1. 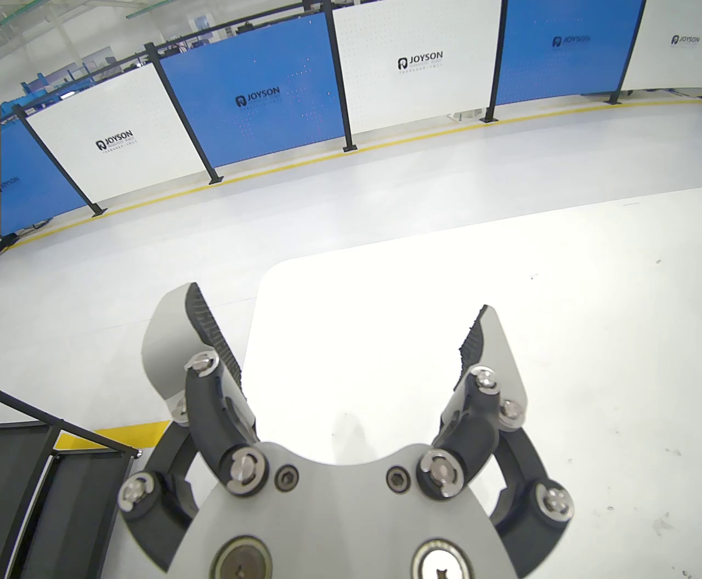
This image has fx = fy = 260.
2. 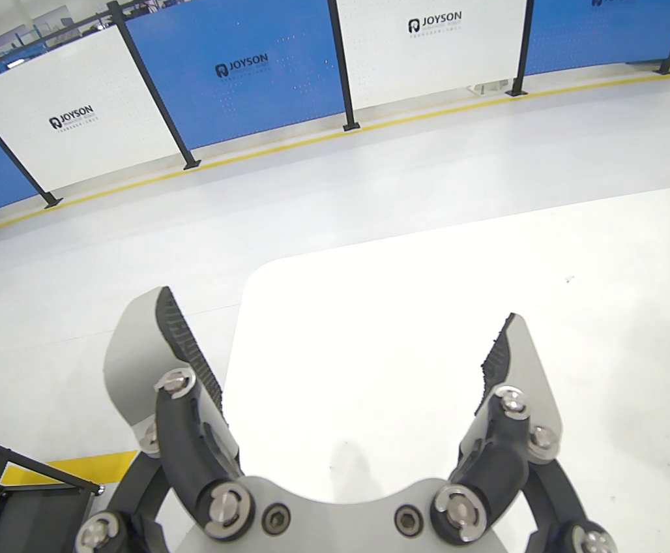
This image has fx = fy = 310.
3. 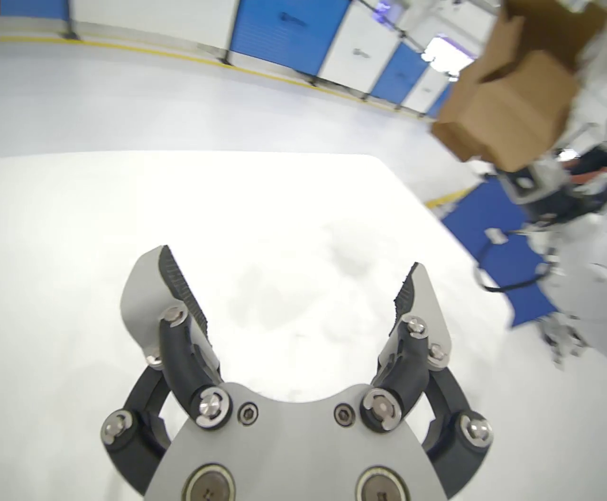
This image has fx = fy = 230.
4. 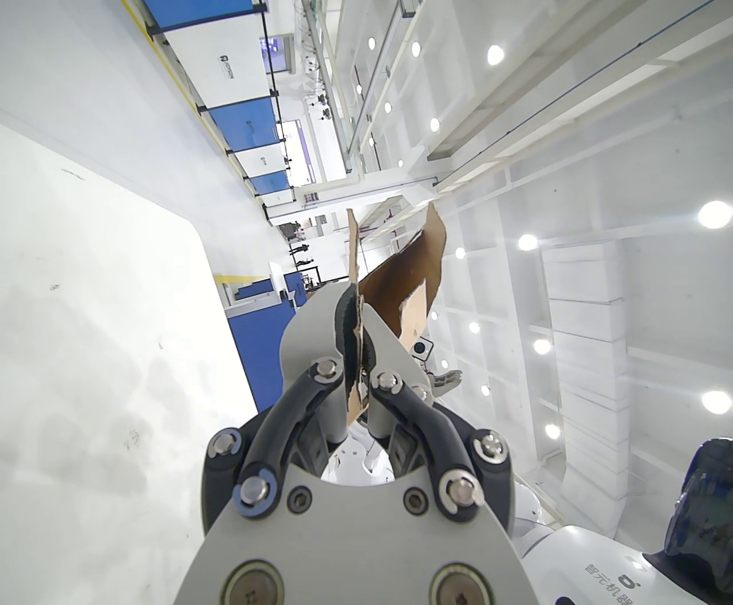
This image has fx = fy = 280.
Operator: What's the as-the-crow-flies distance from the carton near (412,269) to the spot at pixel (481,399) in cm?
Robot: 735.8 cm
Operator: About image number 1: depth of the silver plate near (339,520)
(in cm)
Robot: 5.3 cm
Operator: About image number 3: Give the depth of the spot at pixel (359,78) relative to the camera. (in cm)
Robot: 361.2 cm
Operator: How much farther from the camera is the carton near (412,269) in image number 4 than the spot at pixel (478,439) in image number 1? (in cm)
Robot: 8.6 cm
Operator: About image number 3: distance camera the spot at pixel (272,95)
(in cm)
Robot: 248.1 cm
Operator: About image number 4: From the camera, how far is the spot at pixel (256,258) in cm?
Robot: 466.5 cm
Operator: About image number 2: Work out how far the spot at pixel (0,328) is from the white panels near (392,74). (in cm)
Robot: 303.0 cm
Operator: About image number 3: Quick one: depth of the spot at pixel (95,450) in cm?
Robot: 15.3 cm
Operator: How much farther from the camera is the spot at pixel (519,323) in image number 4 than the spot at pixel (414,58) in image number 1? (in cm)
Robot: 281.9 cm
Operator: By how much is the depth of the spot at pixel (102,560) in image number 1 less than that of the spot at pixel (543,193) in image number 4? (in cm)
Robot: 352.1 cm
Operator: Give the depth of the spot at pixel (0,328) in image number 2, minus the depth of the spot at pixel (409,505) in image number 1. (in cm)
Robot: 150.6 cm
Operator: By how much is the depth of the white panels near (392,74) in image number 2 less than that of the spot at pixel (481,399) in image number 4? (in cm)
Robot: 404.3 cm
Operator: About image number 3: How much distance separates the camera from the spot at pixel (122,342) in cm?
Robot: 20.0 cm
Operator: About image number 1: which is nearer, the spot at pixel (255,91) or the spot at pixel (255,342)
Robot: The spot at pixel (255,342)
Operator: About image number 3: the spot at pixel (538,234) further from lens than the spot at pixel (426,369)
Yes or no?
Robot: Yes
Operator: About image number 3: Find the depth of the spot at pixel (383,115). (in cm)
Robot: 406.9 cm
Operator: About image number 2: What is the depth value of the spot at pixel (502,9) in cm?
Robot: 222.2 cm
